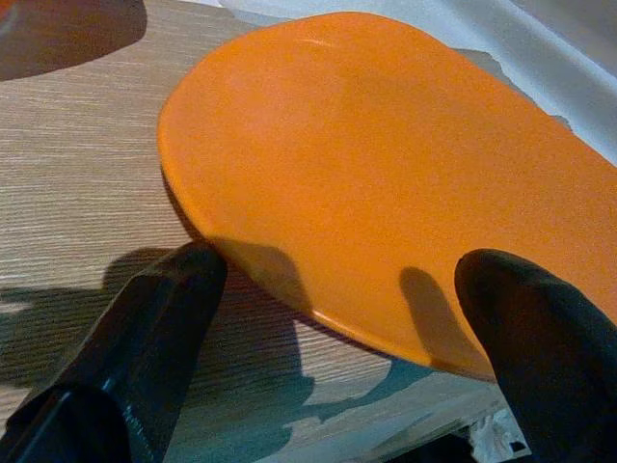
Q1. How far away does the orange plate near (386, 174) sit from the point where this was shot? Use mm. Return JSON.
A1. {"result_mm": 155}

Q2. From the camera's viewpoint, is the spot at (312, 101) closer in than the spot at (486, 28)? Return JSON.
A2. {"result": true}

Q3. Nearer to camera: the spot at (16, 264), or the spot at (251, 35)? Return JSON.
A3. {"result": "spot at (16, 264)"}

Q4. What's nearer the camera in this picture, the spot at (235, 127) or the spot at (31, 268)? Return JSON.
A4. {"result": "spot at (31, 268)"}

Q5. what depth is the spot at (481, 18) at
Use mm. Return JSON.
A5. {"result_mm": 353}

